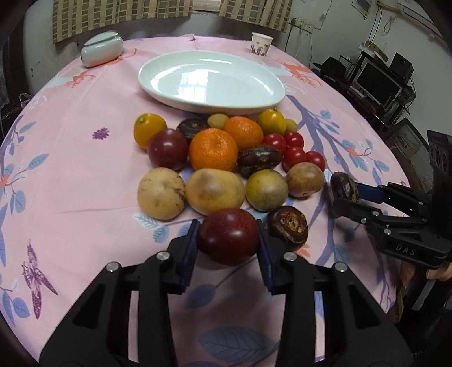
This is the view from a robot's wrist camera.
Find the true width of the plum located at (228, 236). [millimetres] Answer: 37
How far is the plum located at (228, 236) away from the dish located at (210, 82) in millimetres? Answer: 282
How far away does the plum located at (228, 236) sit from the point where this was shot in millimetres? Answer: 92
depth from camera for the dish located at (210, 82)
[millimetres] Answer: 280
